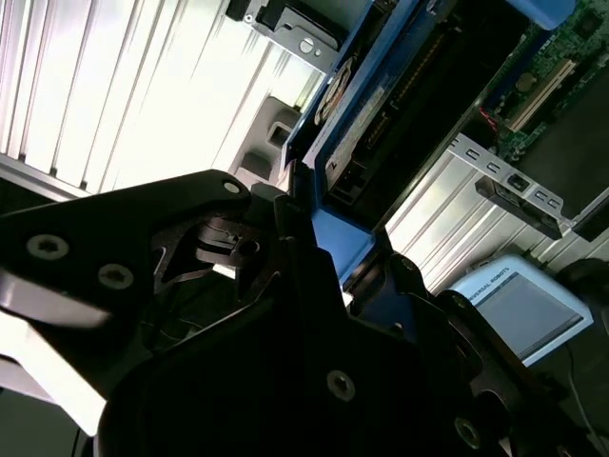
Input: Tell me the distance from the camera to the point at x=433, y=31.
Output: 11.5 centimeters
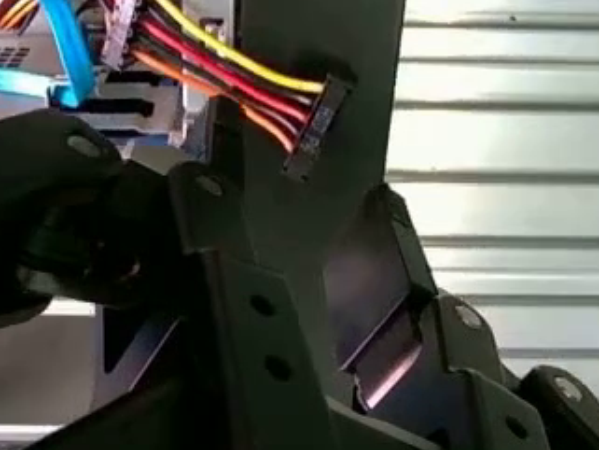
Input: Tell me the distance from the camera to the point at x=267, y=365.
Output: 8.5 centimeters
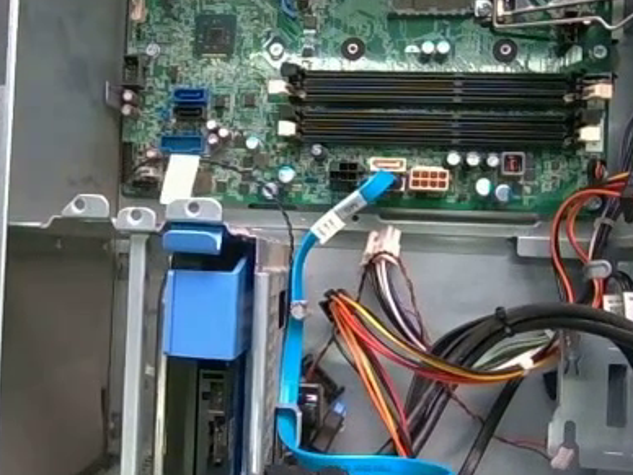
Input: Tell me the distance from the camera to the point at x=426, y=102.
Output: 32.6 centimeters
